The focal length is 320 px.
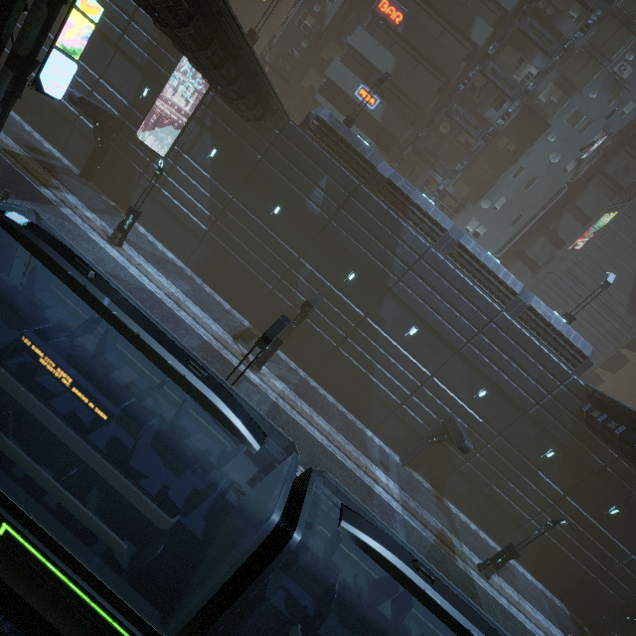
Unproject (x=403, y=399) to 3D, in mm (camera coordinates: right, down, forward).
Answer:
(5913, 5640, 21875)

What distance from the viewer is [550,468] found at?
21.4 metres

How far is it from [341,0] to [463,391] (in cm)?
3440

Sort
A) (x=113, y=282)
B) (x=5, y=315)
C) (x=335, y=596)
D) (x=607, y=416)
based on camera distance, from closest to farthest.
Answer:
(x=335, y=596) → (x=5, y=315) → (x=113, y=282) → (x=607, y=416)

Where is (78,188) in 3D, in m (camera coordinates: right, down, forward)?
(-15.46, -8.35, 20.48)

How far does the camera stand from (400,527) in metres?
16.2

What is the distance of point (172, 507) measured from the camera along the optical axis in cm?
559

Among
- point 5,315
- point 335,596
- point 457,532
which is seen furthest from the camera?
point 457,532

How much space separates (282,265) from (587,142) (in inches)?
1172

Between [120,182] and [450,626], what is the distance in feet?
91.6

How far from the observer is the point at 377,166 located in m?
20.1

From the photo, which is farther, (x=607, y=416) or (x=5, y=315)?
(x=607, y=416)

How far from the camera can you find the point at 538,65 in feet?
91.4

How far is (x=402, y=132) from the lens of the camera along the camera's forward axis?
2770 centimetres

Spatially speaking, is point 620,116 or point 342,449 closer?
point 342,449

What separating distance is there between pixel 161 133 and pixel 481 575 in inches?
1322

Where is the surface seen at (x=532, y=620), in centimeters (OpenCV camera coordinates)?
(1208, 1707, 1794)

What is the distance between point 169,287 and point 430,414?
18750mm

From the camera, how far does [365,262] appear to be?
67.9ft

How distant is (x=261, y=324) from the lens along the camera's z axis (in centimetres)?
2275

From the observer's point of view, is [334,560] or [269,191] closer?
[334,560]

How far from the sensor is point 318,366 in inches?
900

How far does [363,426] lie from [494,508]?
1087 centimetres
